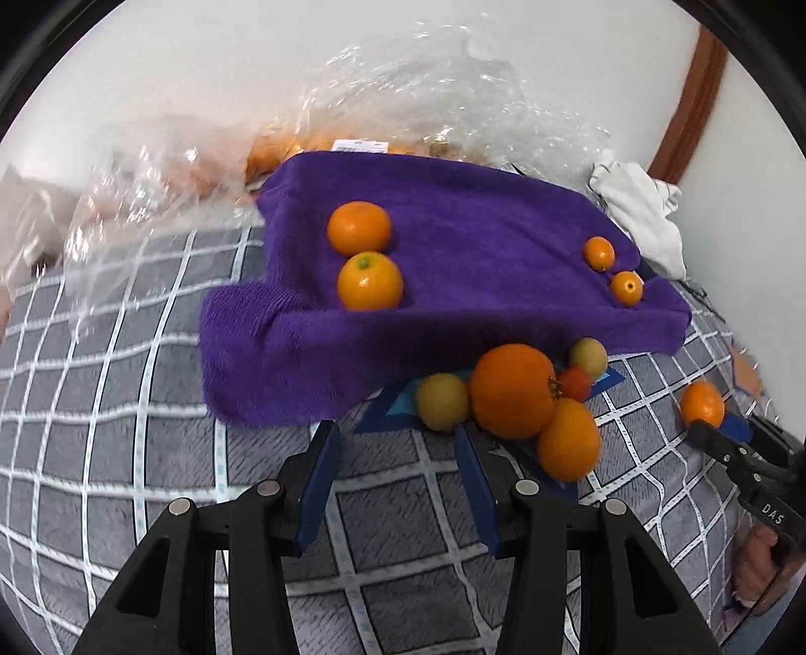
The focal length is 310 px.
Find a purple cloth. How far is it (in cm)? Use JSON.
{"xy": [485, 249], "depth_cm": 22.6}
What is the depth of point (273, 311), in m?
0.109
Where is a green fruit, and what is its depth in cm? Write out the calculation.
Position in the image: (443, 403)
Edge pixels: (435, 374), (449, 431)
Size in pixels = sqrt((449 - 435)^2 + (431 - 374)^2) = 59 px
Physical size: about 2.5 cm
Distance = focal length * physical size / size in pixels = 310 * 2.5 / 59 = 13.1 cm
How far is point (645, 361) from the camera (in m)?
0.191
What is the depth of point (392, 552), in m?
0.098
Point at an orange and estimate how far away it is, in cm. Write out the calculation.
Position in the image: (371, 280)
Edge pixels: (337, 281), (403, 281)
Size in pixels = 403 - 337 = 66 px
Physical size: about 3.2 cm
Distance = focal length * physical size / size in pixels = 310 * 3.2 / 66 = 15.0 cm
